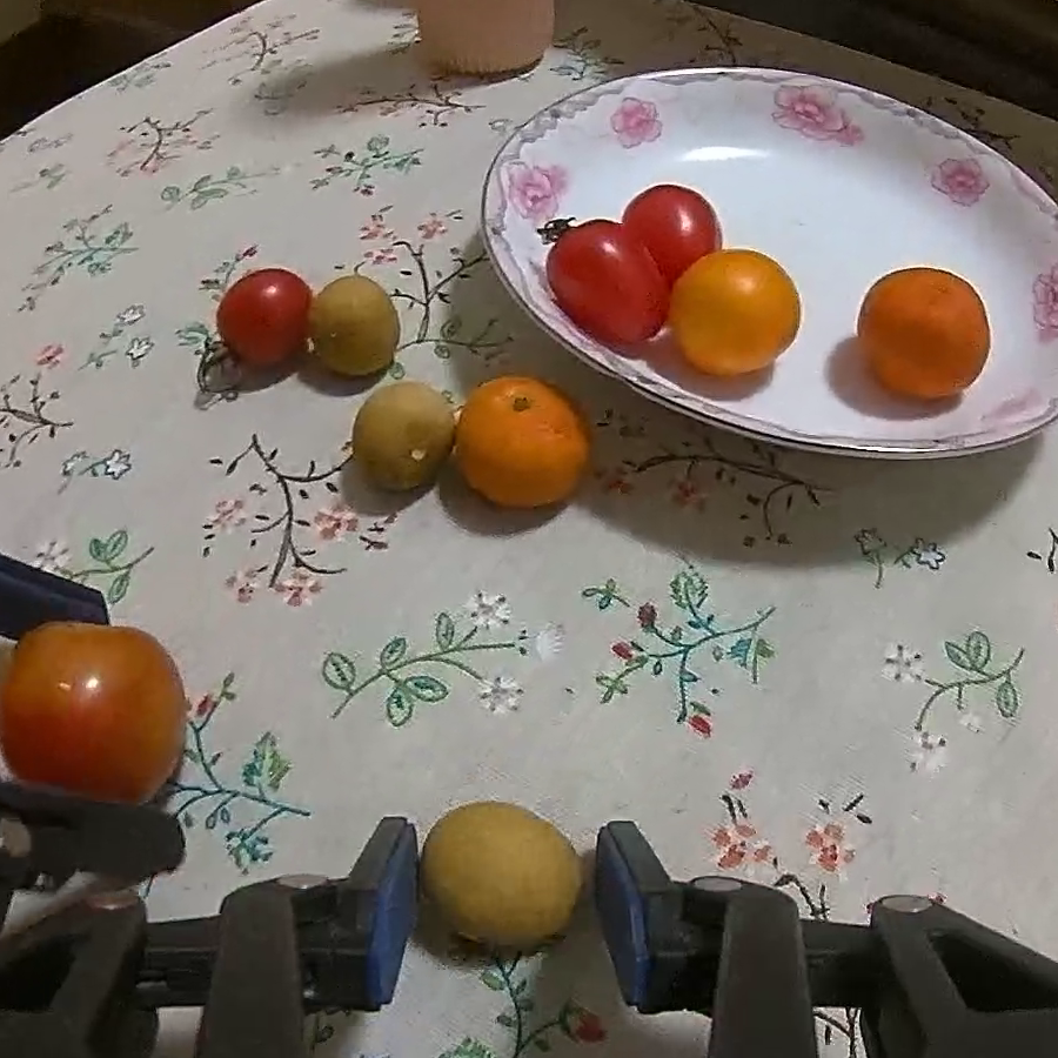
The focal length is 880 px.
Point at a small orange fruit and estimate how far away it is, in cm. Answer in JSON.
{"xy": [519, 429], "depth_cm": 19.5}
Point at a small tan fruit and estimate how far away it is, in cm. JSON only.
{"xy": [499, 870], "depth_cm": 13.5}
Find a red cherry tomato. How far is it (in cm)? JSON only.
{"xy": [87, 705], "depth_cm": 15.5}
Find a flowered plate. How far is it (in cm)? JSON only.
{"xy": [838, 180], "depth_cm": 25.7}
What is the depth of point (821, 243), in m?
0.245
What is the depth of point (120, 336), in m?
0.252
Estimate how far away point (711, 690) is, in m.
0.187
